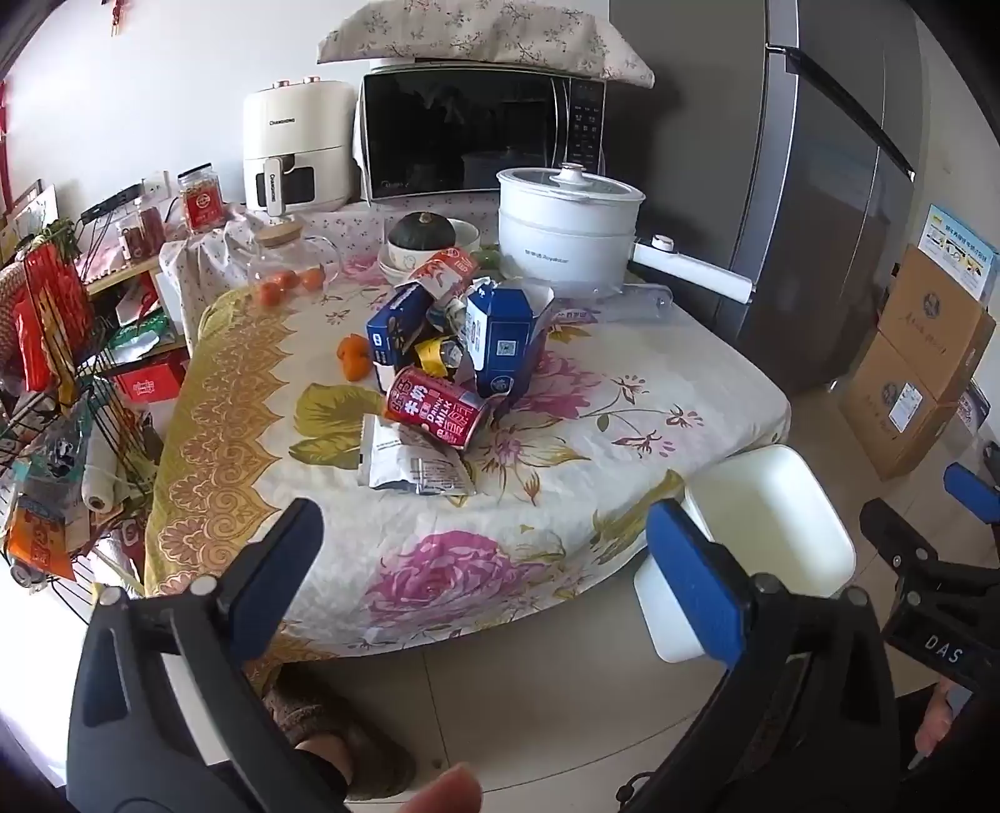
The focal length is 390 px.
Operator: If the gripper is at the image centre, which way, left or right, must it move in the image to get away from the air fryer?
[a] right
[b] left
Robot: a
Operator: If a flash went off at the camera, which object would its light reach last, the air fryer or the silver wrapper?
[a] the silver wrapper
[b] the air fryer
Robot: b
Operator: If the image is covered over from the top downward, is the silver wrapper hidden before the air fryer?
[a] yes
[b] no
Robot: b
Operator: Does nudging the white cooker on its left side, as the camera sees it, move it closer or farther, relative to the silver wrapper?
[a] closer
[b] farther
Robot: b
